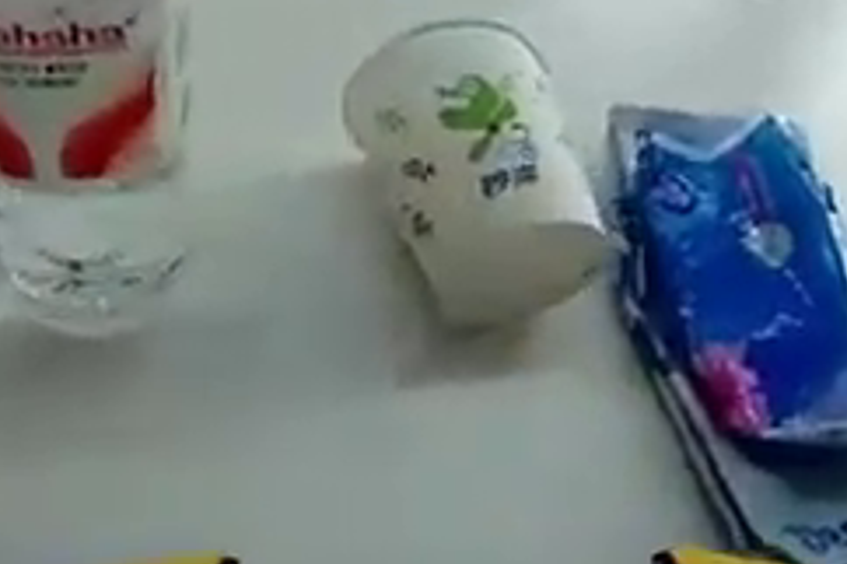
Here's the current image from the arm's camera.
Sweeping a ruler's edge bottom-to-top across the picture, which object does it meet first, the blue packet at column 750, row 278 or the paper cup?
the blue packet
If the paper cup tows the blue packet at column 750, row 278 behind it, which way is the pair heading in the image, left or right?
left
In standard image coordinates, is the x value of the blue packet at column 750, row 278 greater than half the image width?
yes
